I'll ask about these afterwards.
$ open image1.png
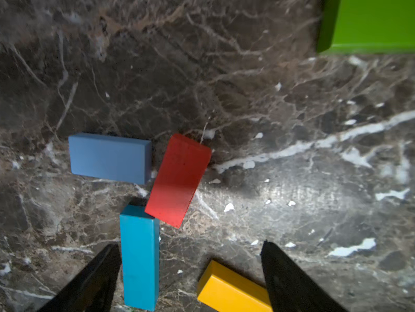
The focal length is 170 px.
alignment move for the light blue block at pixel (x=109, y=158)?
It needs 2.3 inches left and 1.0 inches up.

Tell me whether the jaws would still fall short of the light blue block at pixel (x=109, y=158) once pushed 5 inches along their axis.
no

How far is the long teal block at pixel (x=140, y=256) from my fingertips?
About 2.9 inches straight-line.

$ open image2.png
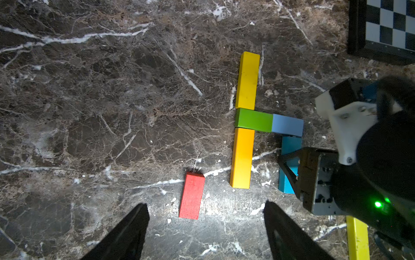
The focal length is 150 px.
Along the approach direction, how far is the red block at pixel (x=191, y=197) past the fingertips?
About 3.5 inches along the axis.

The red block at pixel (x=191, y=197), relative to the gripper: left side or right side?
I'm going with left.

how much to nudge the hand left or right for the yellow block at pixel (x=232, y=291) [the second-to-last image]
1.4 inches right, roughly.

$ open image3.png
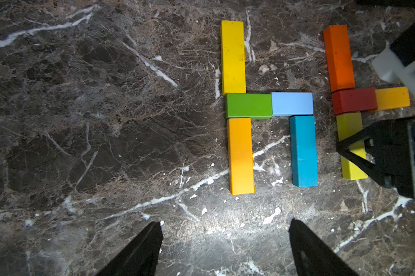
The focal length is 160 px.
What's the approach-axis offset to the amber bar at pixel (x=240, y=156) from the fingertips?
4.2 inches along the approach axis.

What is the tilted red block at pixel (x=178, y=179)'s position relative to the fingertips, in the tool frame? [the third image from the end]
Shift 0.3 inches left, 0.6 inches up and 1.6 inches forward.

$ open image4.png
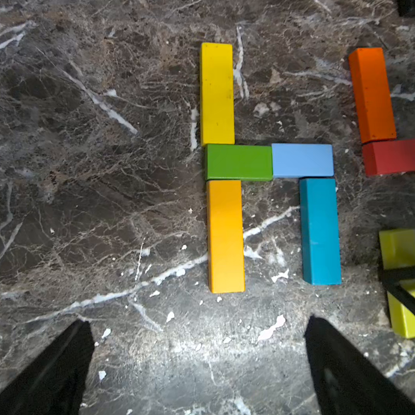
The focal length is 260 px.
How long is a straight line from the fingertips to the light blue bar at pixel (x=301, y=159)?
Close to 7.5 inches.

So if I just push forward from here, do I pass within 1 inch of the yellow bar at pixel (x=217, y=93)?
no

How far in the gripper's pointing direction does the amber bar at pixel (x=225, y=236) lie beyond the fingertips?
The amber bar at pixel (x=225, y=236) is 4.7 inches ahead.

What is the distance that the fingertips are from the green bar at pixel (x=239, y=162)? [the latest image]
6.3 inches from the fingertips.

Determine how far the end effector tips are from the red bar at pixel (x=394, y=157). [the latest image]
It measures 10.4 inches.

